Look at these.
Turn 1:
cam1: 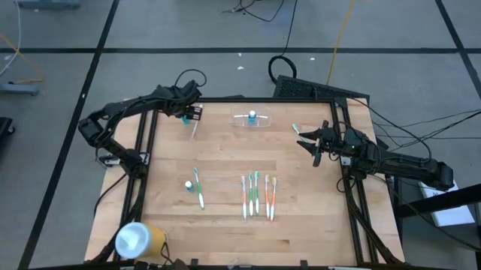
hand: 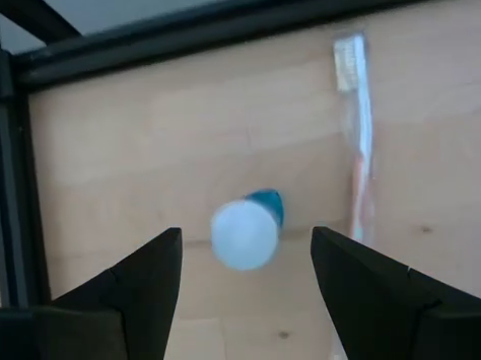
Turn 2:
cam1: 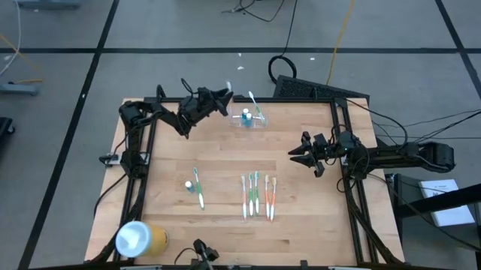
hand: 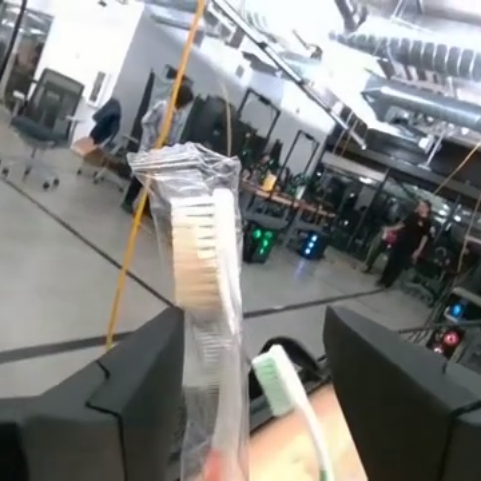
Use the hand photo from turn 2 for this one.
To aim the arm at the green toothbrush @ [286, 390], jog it 21 mm right and 66 mm down.
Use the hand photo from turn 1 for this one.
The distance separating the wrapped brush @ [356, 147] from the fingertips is 104 mm.
